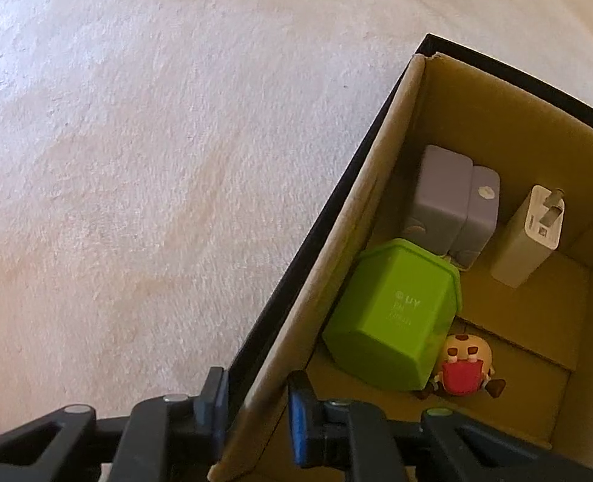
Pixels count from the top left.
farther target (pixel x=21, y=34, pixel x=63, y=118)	pixel x=21, y=34
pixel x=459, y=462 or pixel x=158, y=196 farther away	pixel x=158, y=196
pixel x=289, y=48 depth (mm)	303
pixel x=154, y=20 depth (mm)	325
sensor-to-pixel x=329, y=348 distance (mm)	183
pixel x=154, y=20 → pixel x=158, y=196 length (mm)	178
